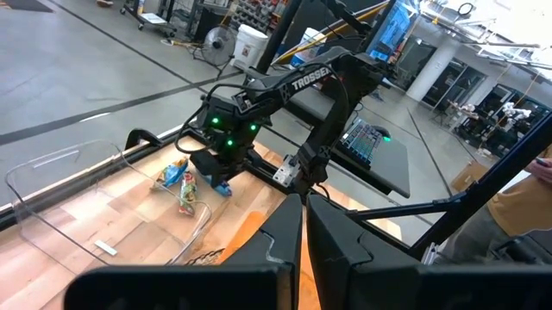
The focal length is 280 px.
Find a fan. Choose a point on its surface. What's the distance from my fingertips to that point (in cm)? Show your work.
Where the fingertips would meet: pixel (304, 206), depth: about 11.0 cm
Fan: pixel (219, 43), depth: about 373.6 cm
Forward = object depth - fingertip depth = 373.6 - 11.0 = 362.6 cm
Right of the fingertips: about -79.8 cm
Down from the fingertips: about -155.6 cm
Distance = sqrt(forward^2 + right^2 + down^2) = sqrt(362.6^2 + (-79.8)^2 + (-155.6)^2) = 402.6 cm
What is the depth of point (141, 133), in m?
0.679
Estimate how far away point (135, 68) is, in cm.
292.1
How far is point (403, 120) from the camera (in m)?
4.926
